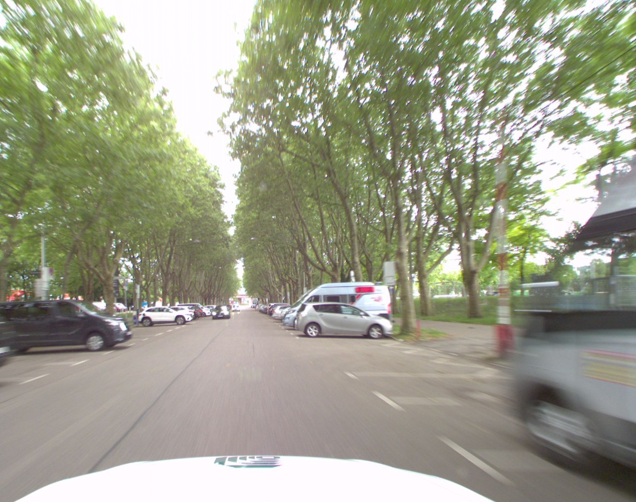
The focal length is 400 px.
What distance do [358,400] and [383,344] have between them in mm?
9916

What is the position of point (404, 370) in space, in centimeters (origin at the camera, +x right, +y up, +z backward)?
(193, -278, -970)

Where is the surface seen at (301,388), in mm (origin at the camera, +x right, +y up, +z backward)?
(-327, -2446, -7113)

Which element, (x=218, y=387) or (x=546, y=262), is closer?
(x=546, y=262)

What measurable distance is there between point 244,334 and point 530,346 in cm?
1594

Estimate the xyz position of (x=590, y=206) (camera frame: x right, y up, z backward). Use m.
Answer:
(2.27, 0.34, -4.06)

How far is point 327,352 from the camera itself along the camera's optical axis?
41.3ft

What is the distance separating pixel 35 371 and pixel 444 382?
9570mm

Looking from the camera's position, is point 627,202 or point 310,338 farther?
point 310,338

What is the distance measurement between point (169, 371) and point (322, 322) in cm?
1023

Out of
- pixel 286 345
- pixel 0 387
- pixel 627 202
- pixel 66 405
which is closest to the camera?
pixel 627 202

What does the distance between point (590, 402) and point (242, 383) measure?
5.35 m

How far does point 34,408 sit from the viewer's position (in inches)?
209

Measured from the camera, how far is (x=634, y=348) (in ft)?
11.6

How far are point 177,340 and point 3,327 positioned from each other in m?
9.52

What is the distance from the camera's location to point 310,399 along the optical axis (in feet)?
20.7

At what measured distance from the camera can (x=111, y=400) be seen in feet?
19.2

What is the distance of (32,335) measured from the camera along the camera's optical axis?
12007 mm

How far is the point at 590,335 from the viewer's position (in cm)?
389

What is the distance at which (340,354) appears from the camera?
12.1 meters

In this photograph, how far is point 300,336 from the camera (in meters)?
18.3

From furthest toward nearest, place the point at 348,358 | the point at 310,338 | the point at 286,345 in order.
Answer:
1. the point at 310,338
2. the point at 286,345
3. the point at 348,358

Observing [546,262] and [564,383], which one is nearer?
[564,383]
